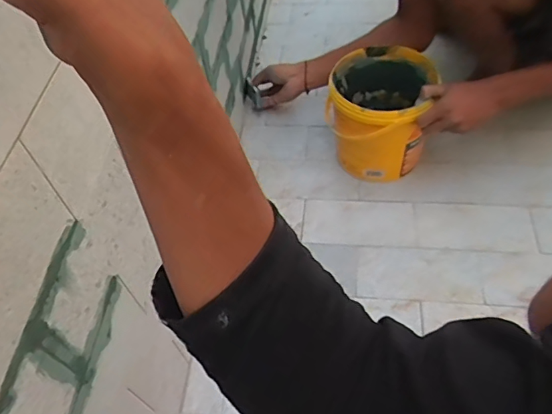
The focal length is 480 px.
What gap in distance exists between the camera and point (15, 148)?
12.80 inches

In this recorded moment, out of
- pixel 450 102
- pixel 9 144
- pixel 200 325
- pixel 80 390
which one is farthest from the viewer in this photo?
pixel 450 102

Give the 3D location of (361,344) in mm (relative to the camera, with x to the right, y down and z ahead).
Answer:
(46, 74, 260)

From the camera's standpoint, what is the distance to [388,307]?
0.806 meters

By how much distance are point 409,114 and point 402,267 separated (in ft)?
0.846

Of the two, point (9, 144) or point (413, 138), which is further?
point (413, 138)

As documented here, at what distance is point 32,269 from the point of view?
0.351 metres

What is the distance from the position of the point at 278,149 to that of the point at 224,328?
0.808 meters

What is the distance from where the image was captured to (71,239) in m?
0.400

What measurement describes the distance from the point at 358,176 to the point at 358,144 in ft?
0.306

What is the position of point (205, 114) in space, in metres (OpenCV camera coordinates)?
(-0.027, -0.036, 0.186)

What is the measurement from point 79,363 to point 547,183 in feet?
2.823

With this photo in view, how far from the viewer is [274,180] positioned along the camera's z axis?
99.2 centimetres

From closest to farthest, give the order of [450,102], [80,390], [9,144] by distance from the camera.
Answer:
[9,144]
[80,390]
[450,102]

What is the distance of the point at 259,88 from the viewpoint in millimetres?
1070

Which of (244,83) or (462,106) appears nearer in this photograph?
(462,106)

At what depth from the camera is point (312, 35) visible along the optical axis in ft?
4.162

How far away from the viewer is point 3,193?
12.35 inches

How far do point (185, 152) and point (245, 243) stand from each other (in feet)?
0.178

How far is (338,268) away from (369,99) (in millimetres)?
364

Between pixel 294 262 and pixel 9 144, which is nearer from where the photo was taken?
pixel 294 262

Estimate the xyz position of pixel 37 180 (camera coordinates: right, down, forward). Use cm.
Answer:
(-17.1, -1.9, 35.0)

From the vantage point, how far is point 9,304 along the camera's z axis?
32.5 cm
